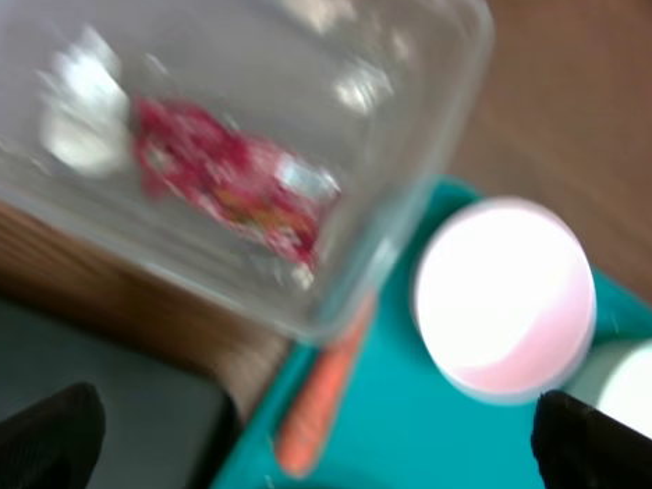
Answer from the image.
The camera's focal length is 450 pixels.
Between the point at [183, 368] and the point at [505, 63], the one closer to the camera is the point at [183, 368].
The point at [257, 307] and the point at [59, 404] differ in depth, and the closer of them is the point at [59, 404].
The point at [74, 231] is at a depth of 0.28m.
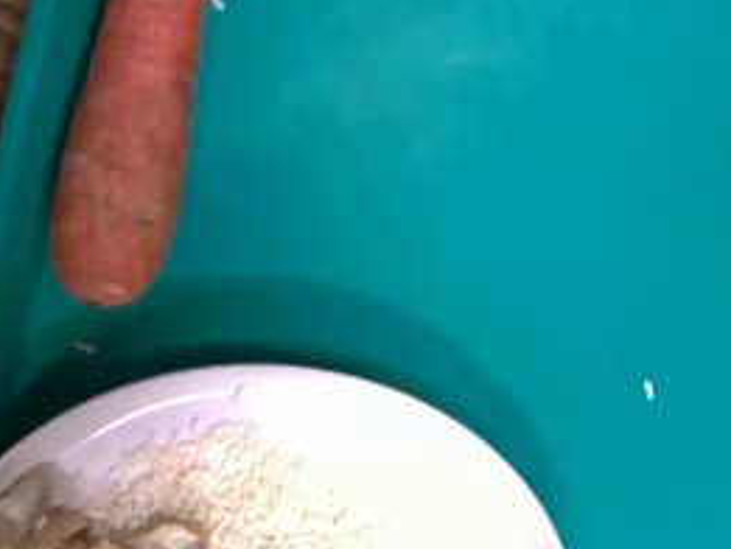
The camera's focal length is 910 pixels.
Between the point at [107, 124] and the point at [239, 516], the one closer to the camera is the point at [107, 124].
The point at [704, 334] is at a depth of 0.26m.
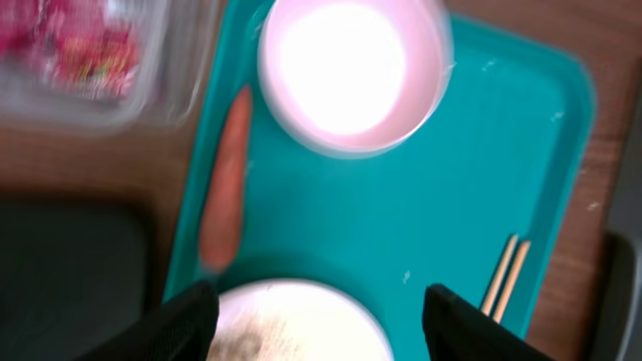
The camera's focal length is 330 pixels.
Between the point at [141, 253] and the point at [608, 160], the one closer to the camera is the point at [141, 253].
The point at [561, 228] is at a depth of 0.30m.
